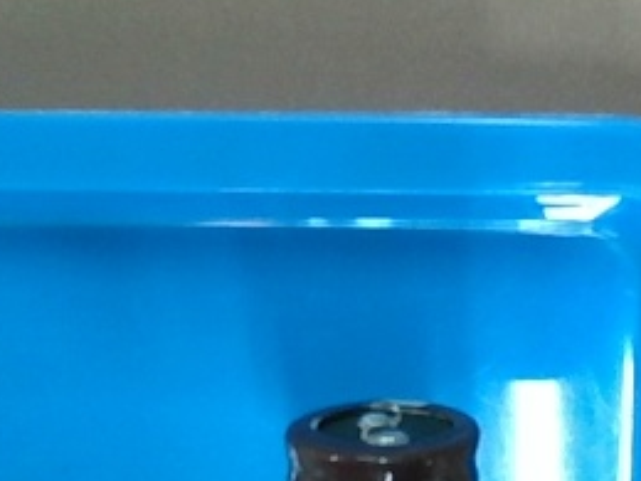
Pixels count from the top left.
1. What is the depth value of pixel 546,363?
20 cm
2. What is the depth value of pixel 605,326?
20 cm
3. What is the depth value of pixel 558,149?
16 cm
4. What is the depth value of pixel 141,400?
21 cm
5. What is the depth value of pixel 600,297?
20 cm
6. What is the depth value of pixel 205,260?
21 cm
